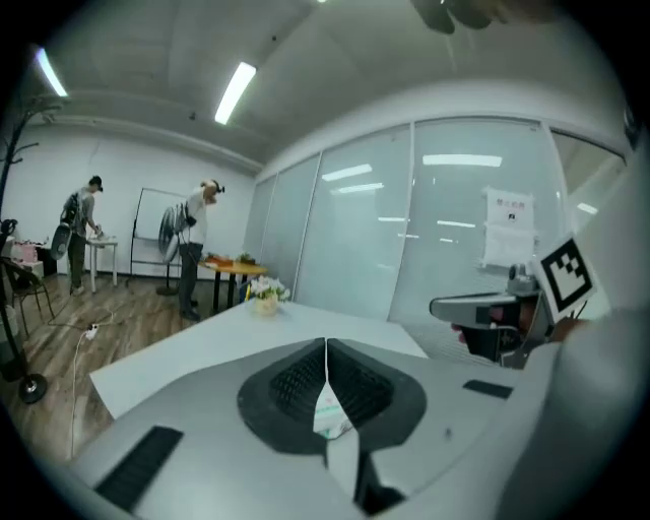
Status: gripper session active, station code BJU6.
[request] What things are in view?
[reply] There are two people, a white table with a potted plant, fans, a whiteboard, frosted glass panels and gripper parts.
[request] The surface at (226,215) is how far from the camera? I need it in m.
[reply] 3.18 metres
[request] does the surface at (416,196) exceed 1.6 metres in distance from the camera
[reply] no
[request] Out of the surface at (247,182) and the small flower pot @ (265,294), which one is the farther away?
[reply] the surface at (247,182)
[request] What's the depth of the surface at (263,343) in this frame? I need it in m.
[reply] 0.53 metres
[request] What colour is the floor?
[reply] Brown
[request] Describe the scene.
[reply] A wide-angle view shows a room with a wooden floor, white walls and a row of frosted glass panels. Two people stand at tables in the background, and a flower pot sits on a white table nearer the camera. A gripper fills the foreground, and another device with a black-and-white square marker is on the right.
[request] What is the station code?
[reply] The station code is BJU6.
